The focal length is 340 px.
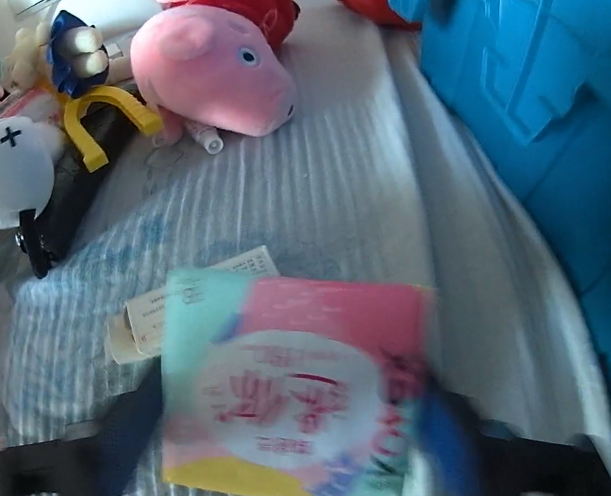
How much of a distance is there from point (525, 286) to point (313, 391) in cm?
13.1

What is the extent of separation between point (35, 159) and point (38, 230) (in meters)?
0.05

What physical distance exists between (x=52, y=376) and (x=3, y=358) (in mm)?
46

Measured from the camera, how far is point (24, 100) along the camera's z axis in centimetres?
17.2

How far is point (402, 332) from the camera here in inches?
3.72

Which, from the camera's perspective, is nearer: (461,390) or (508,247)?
(461,390)

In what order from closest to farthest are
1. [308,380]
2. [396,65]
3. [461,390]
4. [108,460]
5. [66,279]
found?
[108,460], [308,380], [461,390], [66,279], [396,65]

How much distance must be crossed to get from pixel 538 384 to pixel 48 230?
26.6cm

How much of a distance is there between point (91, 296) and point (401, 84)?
260mm

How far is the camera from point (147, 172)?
202 mm

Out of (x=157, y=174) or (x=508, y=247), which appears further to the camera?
(x=157, y=174)

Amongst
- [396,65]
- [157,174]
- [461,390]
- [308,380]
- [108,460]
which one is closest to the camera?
[108,460]

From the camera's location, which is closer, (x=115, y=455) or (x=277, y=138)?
(x=115, y=455)

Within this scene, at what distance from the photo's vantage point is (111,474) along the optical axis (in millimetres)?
58

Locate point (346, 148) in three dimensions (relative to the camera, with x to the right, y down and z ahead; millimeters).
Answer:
(26, -61, 203)

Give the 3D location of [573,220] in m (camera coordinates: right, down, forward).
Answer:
(0.136, -0.016, 0.133)

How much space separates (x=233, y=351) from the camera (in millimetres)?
90

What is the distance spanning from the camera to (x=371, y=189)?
18.7 centimetres

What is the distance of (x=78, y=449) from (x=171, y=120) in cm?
19.2

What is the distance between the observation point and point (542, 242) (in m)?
0.16

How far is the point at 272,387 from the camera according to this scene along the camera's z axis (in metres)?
0.09

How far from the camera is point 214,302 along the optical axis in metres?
0.09

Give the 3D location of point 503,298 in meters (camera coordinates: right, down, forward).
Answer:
(0.099, 0.024, 0.148)
